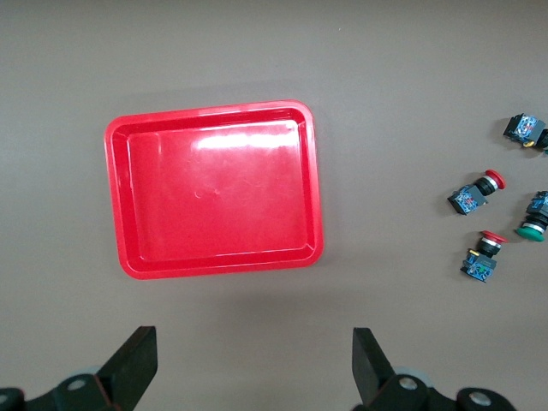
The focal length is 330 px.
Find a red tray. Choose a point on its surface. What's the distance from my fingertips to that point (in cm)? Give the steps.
Where the fingertips would meet: pixel (255, 334), depth ≈ 16.4 cm
Red tray: pixel (215, 191), depth ≈ 54.9 cm
Ahead = object depth - fingertip depth = 54.9 - 16.4 = 38.5 cm
Right of the fingertips ≈ -9.1 cm
Down from the fingertips ≈ -9.2 cm
Distance = √(ahead² + right² + down²) = √(38.5² + (-9.1)² + (-9.2)²) = 40.6 cm
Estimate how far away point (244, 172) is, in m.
0.546
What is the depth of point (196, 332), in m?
0.573
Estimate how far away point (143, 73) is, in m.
0.537
